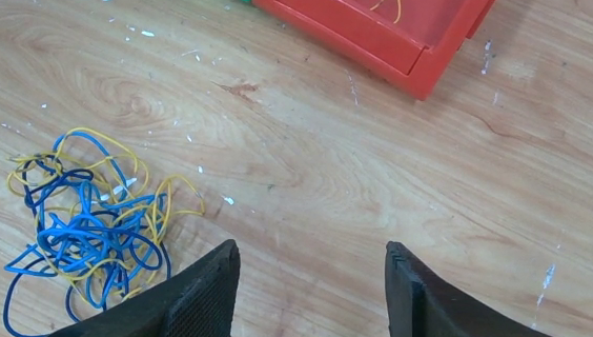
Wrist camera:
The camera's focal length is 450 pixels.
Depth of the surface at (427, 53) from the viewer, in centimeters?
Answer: 23.8
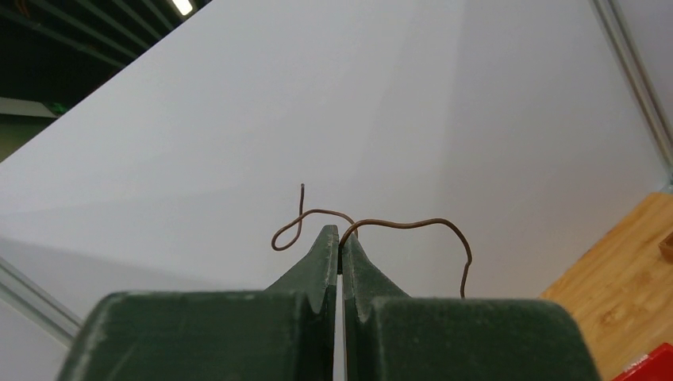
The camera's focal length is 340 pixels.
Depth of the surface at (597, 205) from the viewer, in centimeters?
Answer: 83.1
